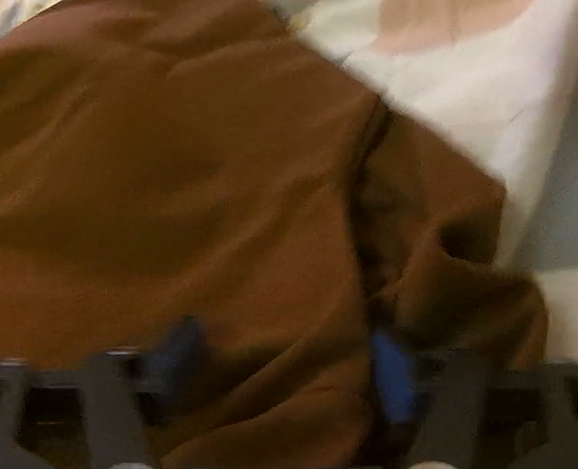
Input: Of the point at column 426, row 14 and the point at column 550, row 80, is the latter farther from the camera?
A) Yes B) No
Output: B)
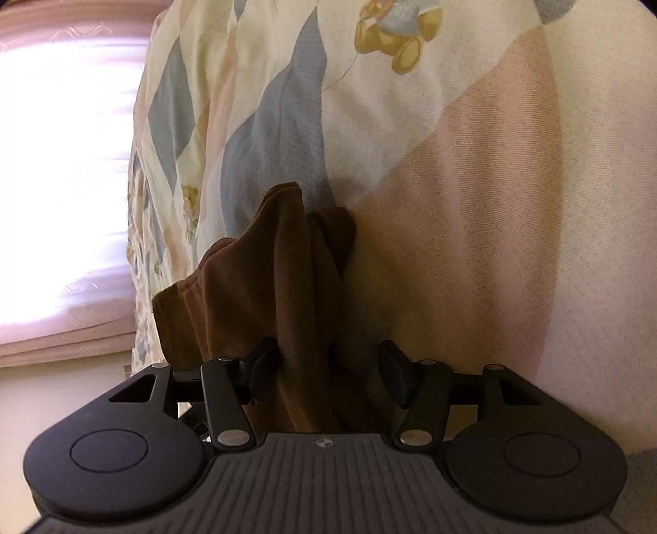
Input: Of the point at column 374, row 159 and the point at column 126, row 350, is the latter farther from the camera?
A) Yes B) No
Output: A)
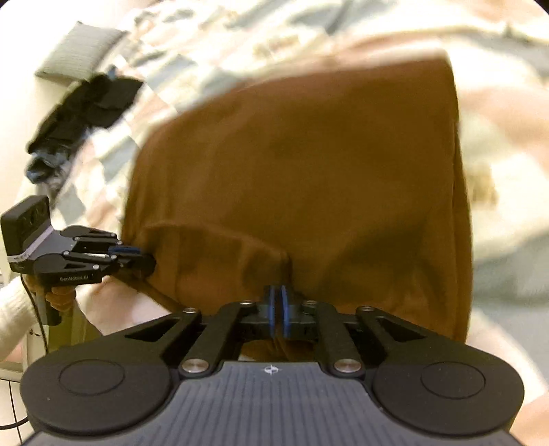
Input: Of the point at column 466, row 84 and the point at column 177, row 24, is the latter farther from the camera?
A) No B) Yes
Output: B)
